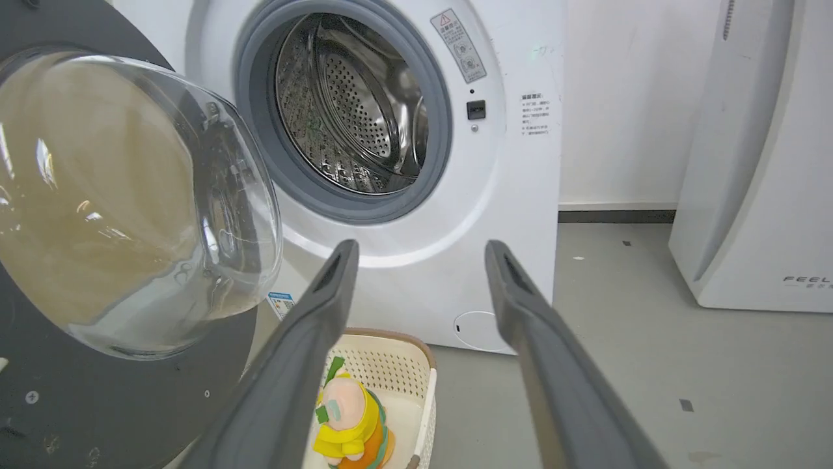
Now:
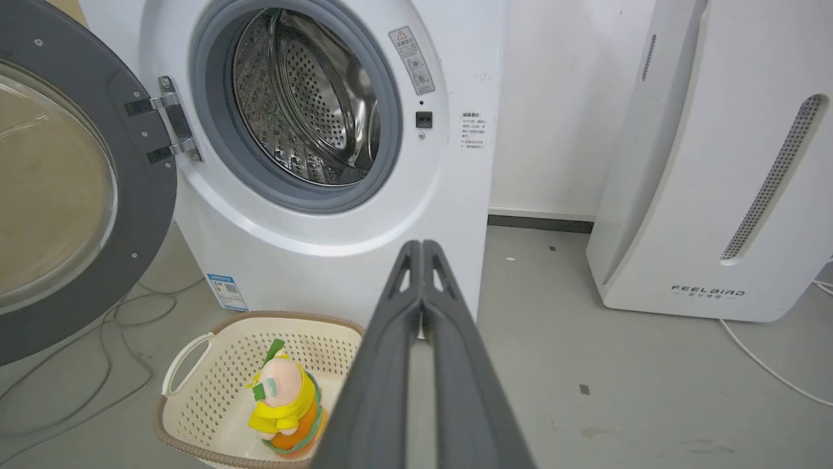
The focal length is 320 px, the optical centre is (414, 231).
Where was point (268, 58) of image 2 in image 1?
[309, 74]
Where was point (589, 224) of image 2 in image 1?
[669, 212]
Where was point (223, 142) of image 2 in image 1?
[272, 160]
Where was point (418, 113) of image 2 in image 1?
[469, 104]
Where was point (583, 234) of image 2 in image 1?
[662, 224]
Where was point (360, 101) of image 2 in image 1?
[402, 106]
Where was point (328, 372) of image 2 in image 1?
[391, 390]
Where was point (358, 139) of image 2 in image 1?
[402, 146]
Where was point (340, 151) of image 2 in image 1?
[385, 159]
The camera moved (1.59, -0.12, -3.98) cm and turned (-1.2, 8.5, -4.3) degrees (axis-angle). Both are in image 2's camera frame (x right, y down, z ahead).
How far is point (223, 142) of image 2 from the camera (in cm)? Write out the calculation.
In image 1: (272, 160)
Lens distortion: small
Corrected for the turn = (272, 160) rotated by (1.2, -8.5, 4.3) degrees = (216, 134)
Disparity in y = 134 - 142 = -8 px, too small to triangulate
Depth ≈ 52.9 cm
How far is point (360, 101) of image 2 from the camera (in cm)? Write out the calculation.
In image 1: (402, 106)
Lens distortion: small
Corrected for the turn = (402, 106) rotated by (1.2, -8.5, 4.3) degrees = (364, 94)
Disparity in y = 94 - 101 = -7 px, too small to triangulate
Depth ≈ 81.9 cm
